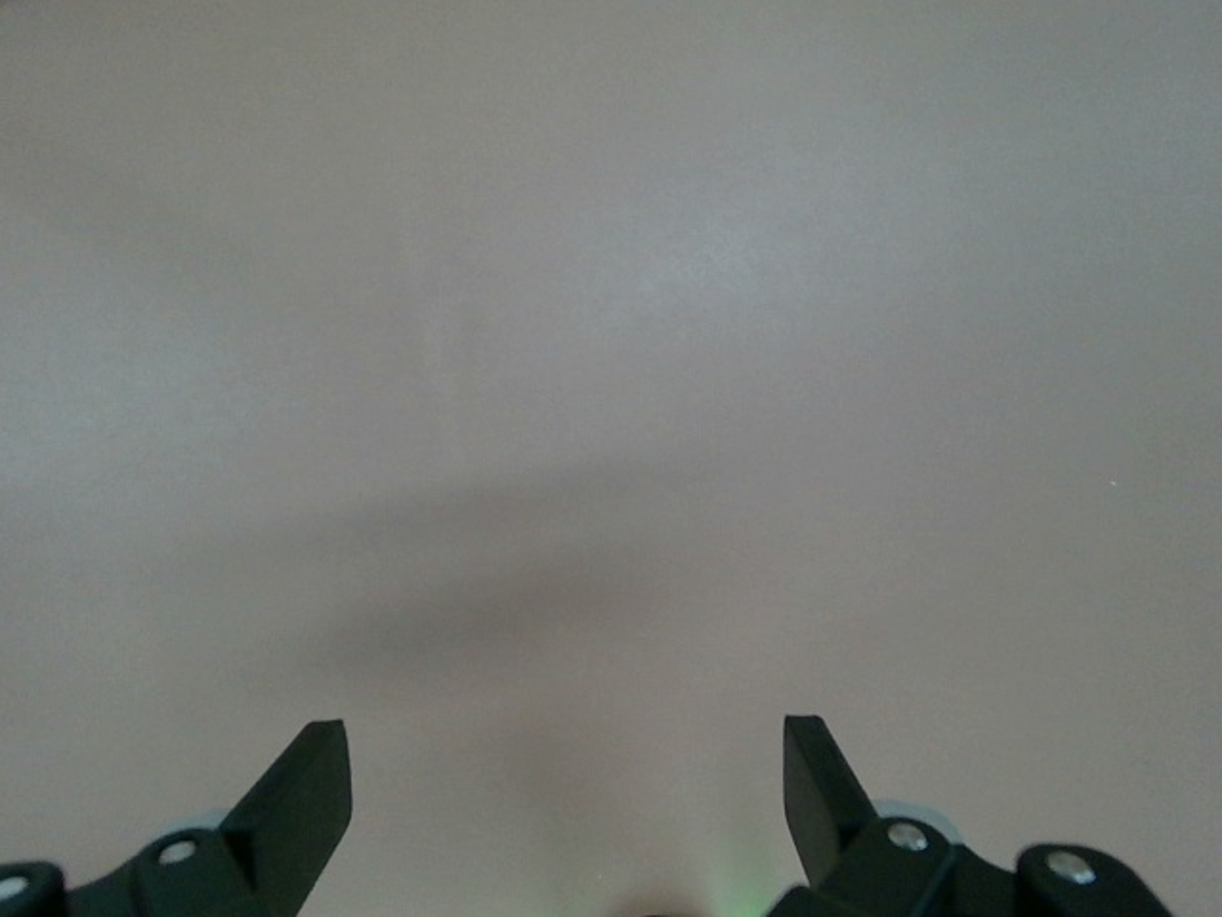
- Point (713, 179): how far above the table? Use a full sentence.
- Point (713, 179) is 0.0 cm above the table.
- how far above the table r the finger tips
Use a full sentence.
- The fingertips are 49.2 cm off the table.
